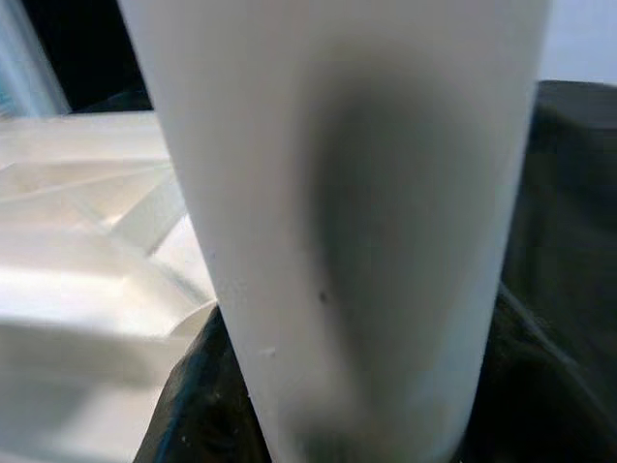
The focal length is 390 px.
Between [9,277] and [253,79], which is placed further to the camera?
[9,277]

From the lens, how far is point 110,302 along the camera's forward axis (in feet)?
0.741

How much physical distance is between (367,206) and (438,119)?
1.4 cm

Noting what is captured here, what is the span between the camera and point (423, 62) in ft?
0.149

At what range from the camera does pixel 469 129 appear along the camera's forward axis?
50 millimetres

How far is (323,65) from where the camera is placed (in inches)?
1.72

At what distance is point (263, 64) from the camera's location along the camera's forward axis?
44mm

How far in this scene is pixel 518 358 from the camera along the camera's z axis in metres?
0.058

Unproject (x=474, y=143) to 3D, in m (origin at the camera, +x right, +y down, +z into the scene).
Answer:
(0.021, -0.011, 0.051)

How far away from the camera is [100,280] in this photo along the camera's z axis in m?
0.241

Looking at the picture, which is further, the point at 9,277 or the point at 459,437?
the point at 9,277

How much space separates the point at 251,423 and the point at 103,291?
8.19 inches

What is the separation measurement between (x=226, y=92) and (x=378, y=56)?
0.018 metres

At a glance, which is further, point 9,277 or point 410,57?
point 9,277

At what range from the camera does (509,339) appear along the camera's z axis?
6.0 cm

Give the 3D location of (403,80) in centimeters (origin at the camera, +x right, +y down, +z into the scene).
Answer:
(1.1, -1.8, 4.6)

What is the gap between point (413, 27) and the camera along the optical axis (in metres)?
0.043

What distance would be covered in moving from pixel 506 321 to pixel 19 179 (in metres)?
0.395

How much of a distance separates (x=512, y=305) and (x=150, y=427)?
6.1 centimetres

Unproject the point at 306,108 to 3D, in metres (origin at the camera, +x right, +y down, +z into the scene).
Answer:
(0.000, -0.014, 0.045)
